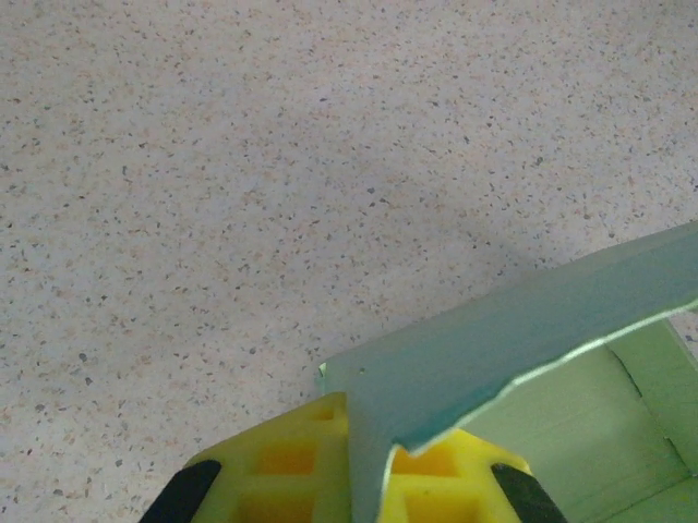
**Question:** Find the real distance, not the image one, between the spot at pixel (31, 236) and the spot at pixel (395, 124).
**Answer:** Between the spot at pixel (31, 236) and the spot at pixel (395, 124), the distance is 212 millimeters.

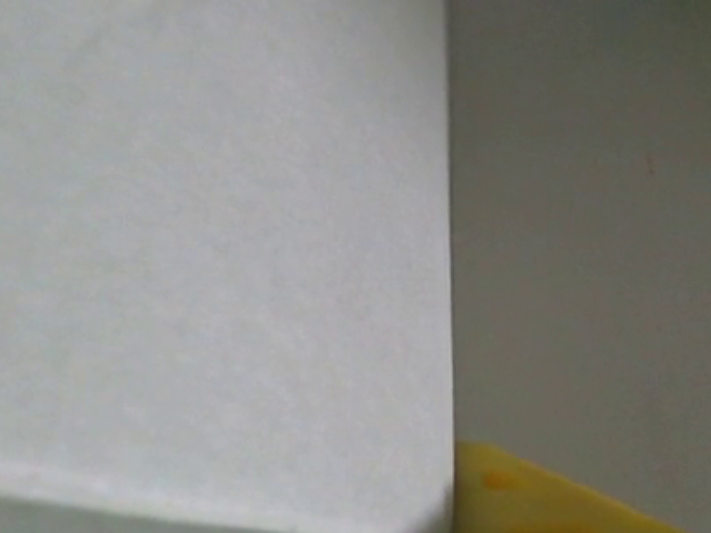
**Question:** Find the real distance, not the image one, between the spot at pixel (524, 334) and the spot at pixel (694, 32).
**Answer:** Between the spot at pixel (524, 334) and the spot at pixel (694, 32), the distance is 81 millimeters.

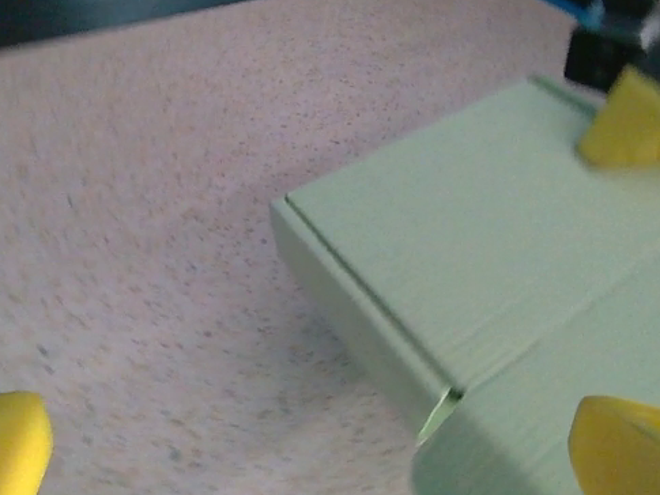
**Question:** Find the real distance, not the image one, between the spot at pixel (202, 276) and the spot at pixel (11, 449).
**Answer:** Between the spot at pixel (202, 276) and the spot at pixel (11, 449), the distance is 216 millimeters.

